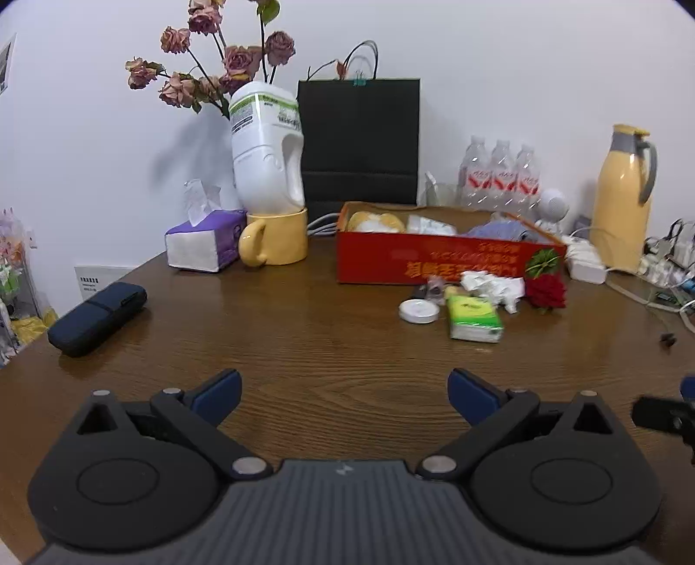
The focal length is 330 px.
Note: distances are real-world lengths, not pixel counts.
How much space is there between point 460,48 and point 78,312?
0.858 meters

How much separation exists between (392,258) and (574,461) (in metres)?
0.359

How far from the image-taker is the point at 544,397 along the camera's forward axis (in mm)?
219

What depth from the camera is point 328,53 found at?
1.982ft

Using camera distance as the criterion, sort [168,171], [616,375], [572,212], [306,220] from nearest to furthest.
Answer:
[616,375] → [306,220] → [572,212] → [168,171]

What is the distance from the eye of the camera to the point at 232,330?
31.5cm

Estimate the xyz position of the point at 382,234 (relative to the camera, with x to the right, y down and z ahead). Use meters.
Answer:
(0.044, -0.068, 0.386)

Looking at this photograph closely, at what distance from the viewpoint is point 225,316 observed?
342mm

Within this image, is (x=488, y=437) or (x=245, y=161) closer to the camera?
(x=488, y=437)

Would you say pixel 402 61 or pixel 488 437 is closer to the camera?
pixel 488 437

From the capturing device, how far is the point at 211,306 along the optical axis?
36.1 centimetres

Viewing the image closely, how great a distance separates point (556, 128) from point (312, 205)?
623 mm

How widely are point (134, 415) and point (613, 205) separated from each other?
0.753 m

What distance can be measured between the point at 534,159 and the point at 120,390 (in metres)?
0.837

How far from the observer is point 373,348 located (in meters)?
0.291

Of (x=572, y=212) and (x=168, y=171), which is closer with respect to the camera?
(x=572, y=212)

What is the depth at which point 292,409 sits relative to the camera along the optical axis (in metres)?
0.221

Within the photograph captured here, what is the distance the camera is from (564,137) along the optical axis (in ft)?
1.957

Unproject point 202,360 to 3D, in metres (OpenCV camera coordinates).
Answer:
(-0.130, 0.063, 0.269)

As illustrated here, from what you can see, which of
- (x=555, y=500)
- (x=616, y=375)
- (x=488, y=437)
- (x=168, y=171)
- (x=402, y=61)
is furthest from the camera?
(x=168, y=171)

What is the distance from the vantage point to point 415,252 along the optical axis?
39.3cm

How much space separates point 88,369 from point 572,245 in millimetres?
751

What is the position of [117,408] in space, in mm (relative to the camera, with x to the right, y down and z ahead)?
(-64, 33, 70)
